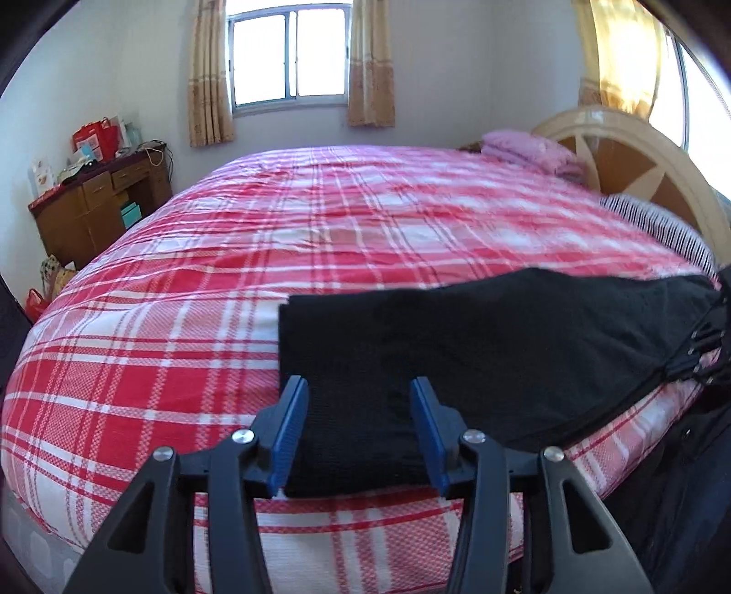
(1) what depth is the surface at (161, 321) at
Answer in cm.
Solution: 17.6
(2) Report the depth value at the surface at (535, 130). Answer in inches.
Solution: 53.6
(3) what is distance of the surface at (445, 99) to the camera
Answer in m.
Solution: 1.798
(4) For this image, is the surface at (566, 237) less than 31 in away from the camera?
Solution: yes
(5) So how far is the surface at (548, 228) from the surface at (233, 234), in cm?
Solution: 53.1
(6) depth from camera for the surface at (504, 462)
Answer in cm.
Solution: 6.3
